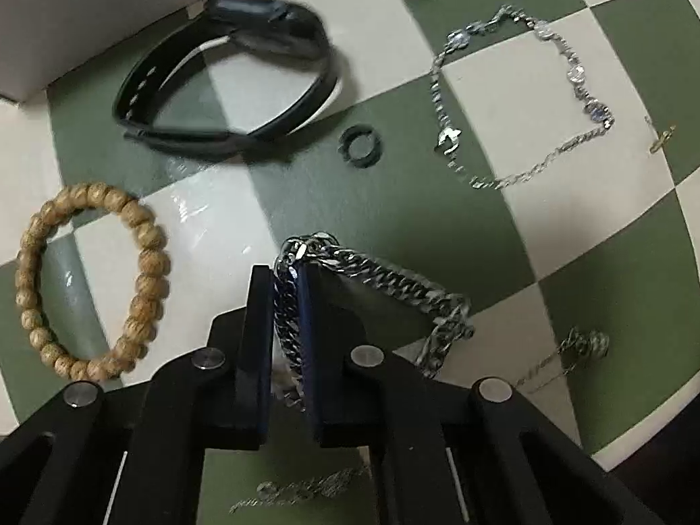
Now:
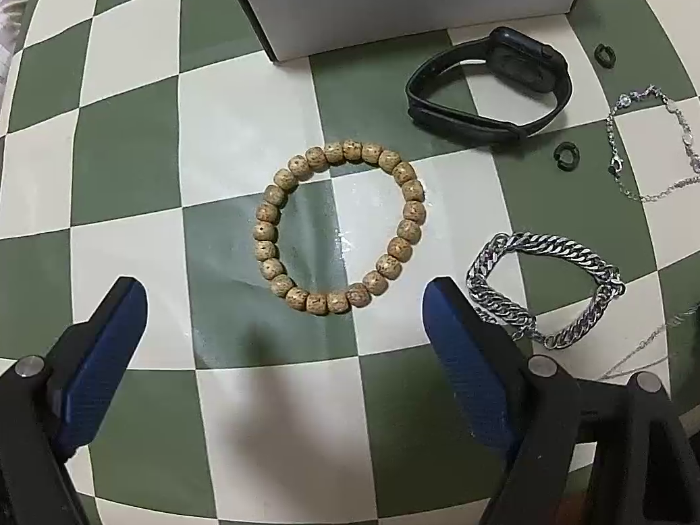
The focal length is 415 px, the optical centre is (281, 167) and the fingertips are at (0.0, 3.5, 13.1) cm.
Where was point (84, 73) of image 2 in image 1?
out of view
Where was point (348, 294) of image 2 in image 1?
[104, 364]
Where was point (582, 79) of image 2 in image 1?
[382, 23]
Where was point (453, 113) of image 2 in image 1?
[163, 132]
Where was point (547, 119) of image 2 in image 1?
[303, 106]
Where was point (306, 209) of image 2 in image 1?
[59, 269]
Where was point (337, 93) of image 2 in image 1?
[75, 125]
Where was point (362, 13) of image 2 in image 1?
[81, 17]
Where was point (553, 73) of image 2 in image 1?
[302, 36]
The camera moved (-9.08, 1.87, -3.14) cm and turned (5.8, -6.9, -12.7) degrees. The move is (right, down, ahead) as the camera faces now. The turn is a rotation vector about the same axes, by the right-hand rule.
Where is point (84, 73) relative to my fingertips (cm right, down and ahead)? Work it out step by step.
In image 1: out of view, so can't triangulate
Estimated depth ≈ 25.0 cm
Right of the camera ≈ -13.2 cm
Down from the camera ≈ -6.3 cm
Offset = (right, down, depth) − fingertips = (-13.2, -6.3, 25.0) − (0.0, 3.5, 13.1) = (-13.2, -9.8, 11.9) cm
Would closing now pinch that exact spot? no
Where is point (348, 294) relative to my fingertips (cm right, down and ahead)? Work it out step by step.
In image 1: (104, 364)
Lens distortion: too large to triangulate
Estimated depth ≈ 16.1 cm
Right of the camera ≈ 2.7 cm
Down from the camera ≈ 5.1 cm
Offset = (right, down, depth) − fingertips = (2.7, 5.1, 16.1) − (0.0, 3.5, 13.1) = (2.7, 1.6, 3.0) cm
Would closing now pinch that exact spot? no
